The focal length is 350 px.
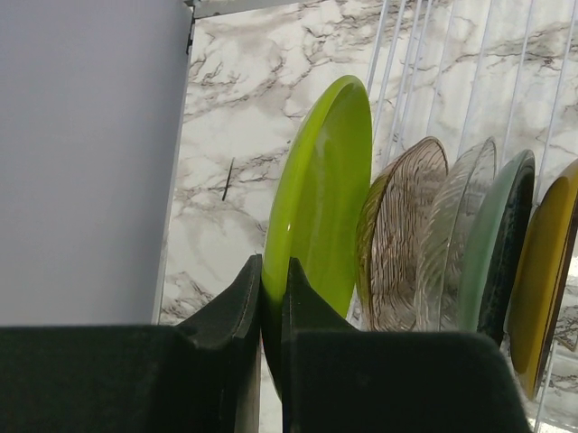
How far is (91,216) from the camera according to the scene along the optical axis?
36.0 cm

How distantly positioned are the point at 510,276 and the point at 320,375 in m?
0.19

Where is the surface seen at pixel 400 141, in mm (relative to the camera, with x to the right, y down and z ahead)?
(103, -75, 334)

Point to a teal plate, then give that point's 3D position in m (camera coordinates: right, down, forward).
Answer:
[495, 253], at (0.099, 0.016, 0.170)

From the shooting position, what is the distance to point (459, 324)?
183mm

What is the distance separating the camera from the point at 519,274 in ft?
0.60

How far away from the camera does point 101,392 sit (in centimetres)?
3.0

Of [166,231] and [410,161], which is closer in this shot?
[410,161]

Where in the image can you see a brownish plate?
(402, 225)

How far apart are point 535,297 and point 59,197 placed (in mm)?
376

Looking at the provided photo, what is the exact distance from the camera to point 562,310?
0.28 meters

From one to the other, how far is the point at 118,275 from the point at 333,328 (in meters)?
0.38

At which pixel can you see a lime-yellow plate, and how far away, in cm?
(321, 198), 19.5 cm

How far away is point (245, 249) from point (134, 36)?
0.27 m

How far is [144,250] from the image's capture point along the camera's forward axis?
42.6 centimetres

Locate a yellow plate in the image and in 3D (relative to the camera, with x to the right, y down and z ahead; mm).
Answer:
(545, 271), at (123, 24, 169)

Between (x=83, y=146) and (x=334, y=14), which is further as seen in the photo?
(x=334, y=14)

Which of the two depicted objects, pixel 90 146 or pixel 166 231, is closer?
pixel 90 146

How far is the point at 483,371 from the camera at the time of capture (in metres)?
0.03

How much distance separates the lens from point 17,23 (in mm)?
286

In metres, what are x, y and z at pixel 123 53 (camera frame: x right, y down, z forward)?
(-0.183, -0.182, 0.381)
